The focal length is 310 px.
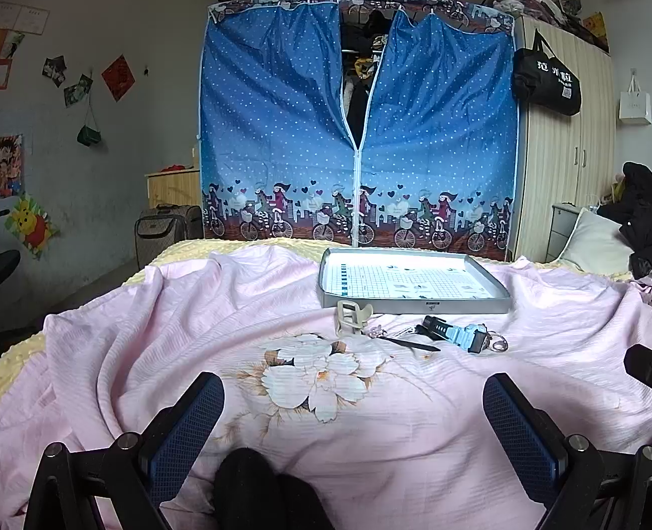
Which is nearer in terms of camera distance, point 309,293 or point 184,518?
point 184,518

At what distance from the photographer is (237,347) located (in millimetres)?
306

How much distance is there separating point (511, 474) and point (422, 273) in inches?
19.95

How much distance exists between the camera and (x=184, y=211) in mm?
1436

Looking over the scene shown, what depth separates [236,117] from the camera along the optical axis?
1.26m

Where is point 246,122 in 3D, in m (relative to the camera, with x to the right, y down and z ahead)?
(-0.369, -0.647, 1.261)

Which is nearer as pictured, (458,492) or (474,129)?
(458,492)

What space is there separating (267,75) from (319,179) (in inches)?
22.12

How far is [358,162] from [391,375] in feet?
3.64

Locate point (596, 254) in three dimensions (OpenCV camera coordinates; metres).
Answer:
(0.938, -0.058, 0.770)

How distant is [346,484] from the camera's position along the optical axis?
199 mm

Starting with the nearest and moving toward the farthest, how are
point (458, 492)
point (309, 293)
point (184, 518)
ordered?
point (184, 518) → point (458, 492) → point (309, 293)

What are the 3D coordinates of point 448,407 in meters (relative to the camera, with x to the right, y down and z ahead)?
(0.117, 0.137, 0.259)

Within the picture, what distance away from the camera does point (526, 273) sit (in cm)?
58.6

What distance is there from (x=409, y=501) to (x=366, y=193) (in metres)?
1.22

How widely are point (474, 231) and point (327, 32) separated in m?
1.15

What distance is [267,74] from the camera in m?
1.19

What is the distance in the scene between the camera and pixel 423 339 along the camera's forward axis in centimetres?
38.5

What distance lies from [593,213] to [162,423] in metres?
1.38

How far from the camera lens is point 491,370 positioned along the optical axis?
0.974 feet

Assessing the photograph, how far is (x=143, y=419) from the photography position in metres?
0.19

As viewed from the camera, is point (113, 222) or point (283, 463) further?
point (113, 222)

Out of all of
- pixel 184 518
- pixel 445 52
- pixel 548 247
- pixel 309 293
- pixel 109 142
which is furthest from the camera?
pixel 109 142
